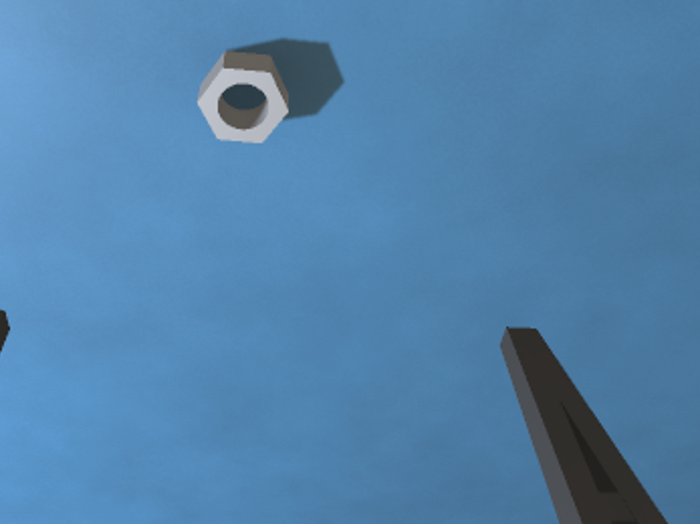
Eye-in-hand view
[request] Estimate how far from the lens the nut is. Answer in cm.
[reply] 16.9 centimeters.
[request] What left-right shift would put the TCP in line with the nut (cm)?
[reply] Left by 0.6 centimeters.
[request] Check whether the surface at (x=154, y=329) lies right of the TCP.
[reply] No.
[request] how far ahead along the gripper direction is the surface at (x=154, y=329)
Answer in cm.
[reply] 8.2 centimeters.
